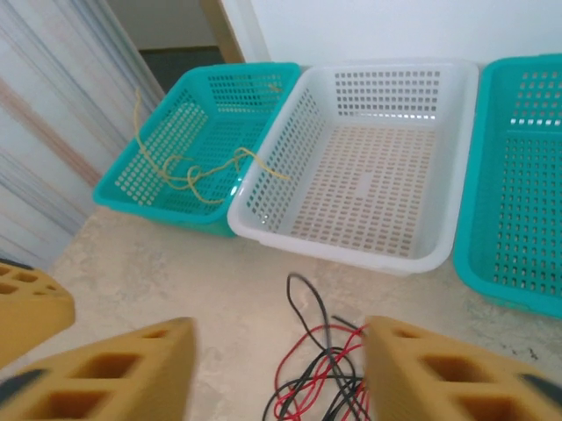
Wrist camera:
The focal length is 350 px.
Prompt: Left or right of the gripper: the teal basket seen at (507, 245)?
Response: Confirmed: right.

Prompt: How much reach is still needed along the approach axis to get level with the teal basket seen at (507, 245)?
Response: It's 0.294 metres.

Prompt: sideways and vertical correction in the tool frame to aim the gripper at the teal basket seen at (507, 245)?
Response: Go 0.279 metres right and 0.159 metres down.

